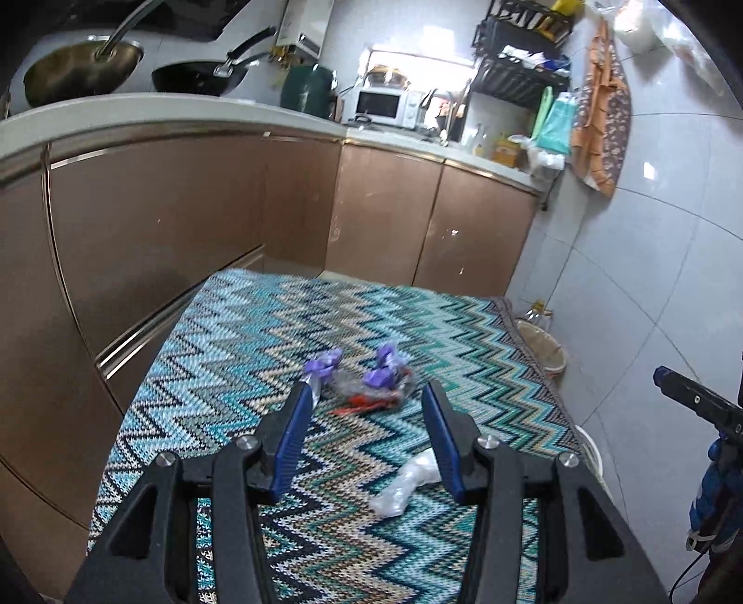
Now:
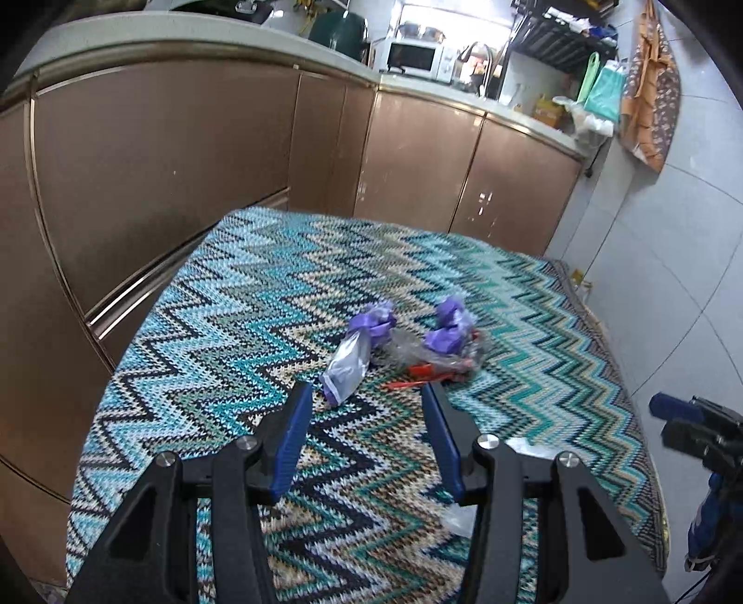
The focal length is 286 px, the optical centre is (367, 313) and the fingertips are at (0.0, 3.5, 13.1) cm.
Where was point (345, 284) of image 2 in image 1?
[306, 336]
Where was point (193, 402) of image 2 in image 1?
[195, 424]
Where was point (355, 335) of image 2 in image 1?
[308, 376]
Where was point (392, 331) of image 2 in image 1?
[336, 372]
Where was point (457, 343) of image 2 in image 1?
[388, 379]
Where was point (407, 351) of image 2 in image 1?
[347, 387]
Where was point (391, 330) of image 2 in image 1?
[334, 372]
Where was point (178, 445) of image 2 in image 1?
[183, 453]
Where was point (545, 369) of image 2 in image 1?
[474, 396]
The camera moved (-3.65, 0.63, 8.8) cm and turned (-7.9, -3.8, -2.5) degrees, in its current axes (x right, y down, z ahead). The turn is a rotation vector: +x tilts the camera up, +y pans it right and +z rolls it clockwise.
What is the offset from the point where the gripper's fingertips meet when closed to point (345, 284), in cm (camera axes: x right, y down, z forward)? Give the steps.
In image 1: (306, 336)
Lens distortion: too large to triangulate
Estimated depth ~ 31.5 cm
Right of the camera = (x - centre x) * depth / focal length = (345 - 367) * 31.5 / 286 = -2.4 cm
Down from the camera = (y - centre y) * depth / focal length = (284 - 313) * 31.5 / 286 = -3.2 cm
From the fingertips = (right, down, depth) - fingertips = (-2.4, -3.2, 31.5) - (0.0, 3.5, 13.1) = (-2.4, -6.7, 18.4) cm
Would the fingertips close on that exact spot? no
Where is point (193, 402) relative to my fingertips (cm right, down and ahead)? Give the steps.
In image 1: (195, 424)
Lens distortion: too large to triangulate
Estimated depth ~ 17.9 cm
Right of the camera ~ -13.1 cm
Down from the camera ~ 6.7 cm
From the fingertips = (right, down, depth) - fingertips = (-13.1, 6.7, 17.9) - (0.0, 3.5, 13.1) = (-13.1, 3.2, 4.8) cm
Would the fingertips close on that exact spot? no
